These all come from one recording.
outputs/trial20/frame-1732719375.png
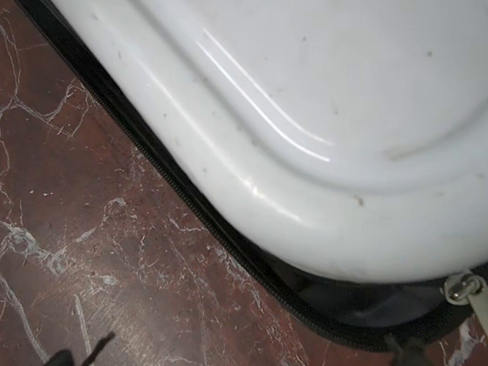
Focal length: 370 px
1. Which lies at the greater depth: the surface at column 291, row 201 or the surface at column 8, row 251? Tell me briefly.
That's the surface at column 8, row 251.
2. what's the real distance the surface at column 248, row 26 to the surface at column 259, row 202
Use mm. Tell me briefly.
About 46 millimeters.
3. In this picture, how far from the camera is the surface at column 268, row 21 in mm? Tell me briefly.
It's 100 millimeters away.
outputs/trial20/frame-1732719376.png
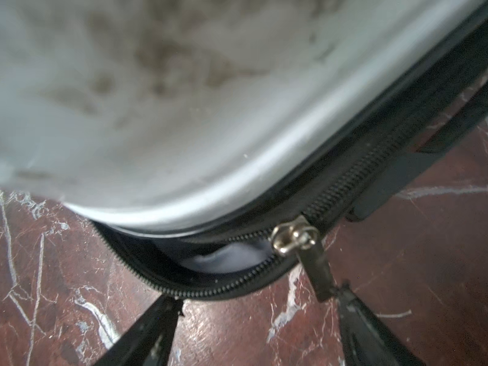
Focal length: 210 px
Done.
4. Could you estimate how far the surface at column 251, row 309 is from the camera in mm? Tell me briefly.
I'd say 186 millimeters.
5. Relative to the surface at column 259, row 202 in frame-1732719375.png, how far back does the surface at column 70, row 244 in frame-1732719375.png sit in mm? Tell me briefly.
The surface at column 70, row 244 in frame-1732719375.png is 240 millimeters farther back.
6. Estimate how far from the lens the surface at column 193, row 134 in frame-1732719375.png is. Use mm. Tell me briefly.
Somewhere near 100 millimeters.
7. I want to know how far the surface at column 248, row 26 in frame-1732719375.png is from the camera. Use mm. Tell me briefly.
Its depth is about 101 millimeters.
